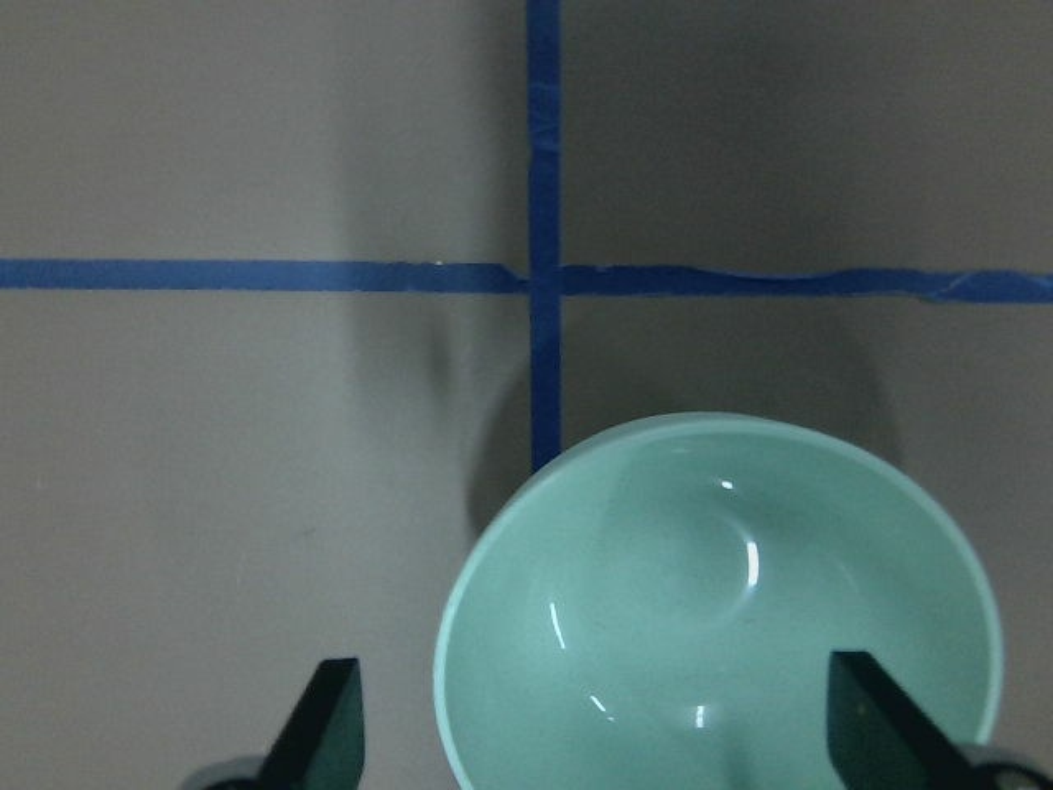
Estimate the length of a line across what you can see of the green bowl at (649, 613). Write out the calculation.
Real size ≈ 13.6 cm
Edge pixels: (448, 602), (994, 602)
Apparent size = 994 - 448 = 546 px
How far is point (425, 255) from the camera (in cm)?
24.4
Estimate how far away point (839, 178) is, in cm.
23.7
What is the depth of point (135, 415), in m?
0.26
